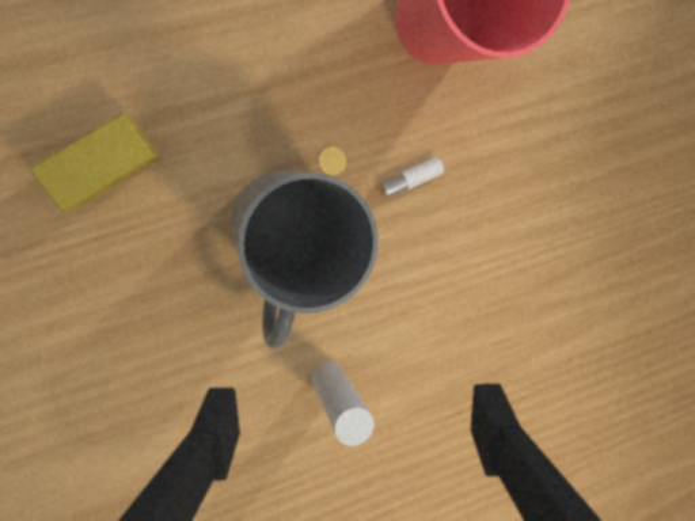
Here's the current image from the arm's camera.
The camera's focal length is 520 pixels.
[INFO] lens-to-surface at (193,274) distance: 381 mm
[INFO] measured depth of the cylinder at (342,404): 347 mm
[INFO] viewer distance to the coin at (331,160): 389 mm
